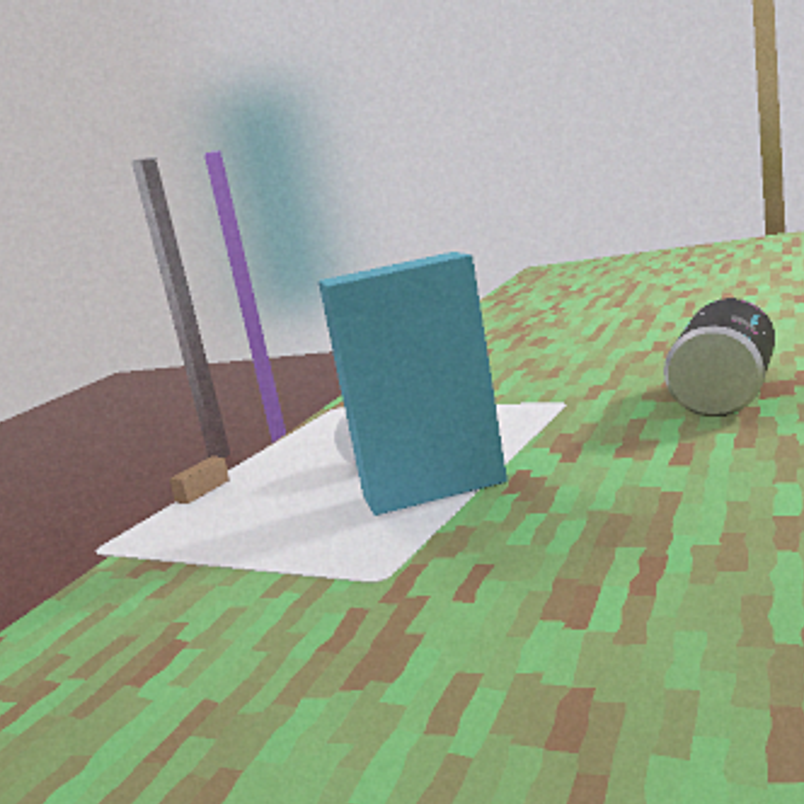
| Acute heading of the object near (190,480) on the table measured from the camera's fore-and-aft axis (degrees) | 35 |
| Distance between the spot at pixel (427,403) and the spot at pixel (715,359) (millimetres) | 237 |
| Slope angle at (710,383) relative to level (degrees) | 90 |
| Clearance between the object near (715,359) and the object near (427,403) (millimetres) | 157 |
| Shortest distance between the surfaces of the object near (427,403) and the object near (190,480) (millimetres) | 155 |
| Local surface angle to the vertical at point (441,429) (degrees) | 0 |
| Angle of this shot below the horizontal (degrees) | 15 |
